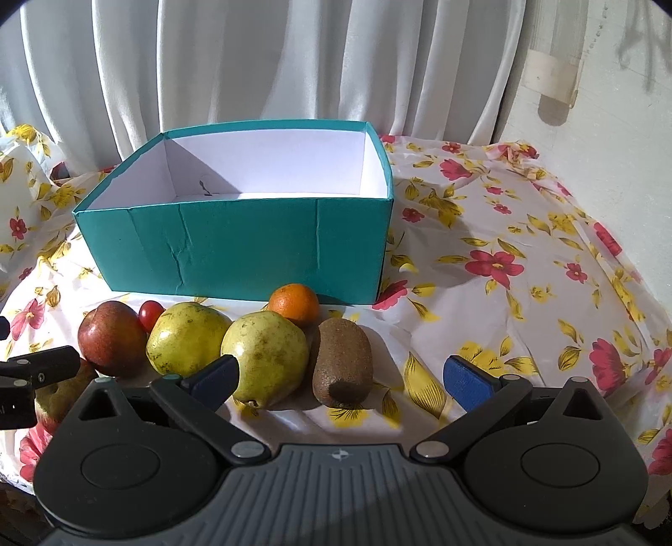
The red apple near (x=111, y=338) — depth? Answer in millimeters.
187 mm
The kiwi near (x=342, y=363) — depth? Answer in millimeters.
203 mm
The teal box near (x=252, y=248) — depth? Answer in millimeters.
234 mm
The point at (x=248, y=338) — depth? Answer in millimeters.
186 mm
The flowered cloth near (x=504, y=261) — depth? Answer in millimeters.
344 mm
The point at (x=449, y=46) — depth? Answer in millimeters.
451 mm
